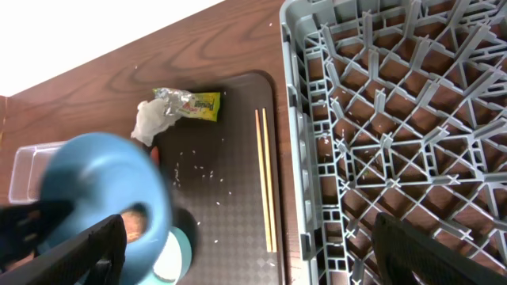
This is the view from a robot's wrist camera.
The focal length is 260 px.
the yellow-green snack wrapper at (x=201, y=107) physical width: 2.0 in.
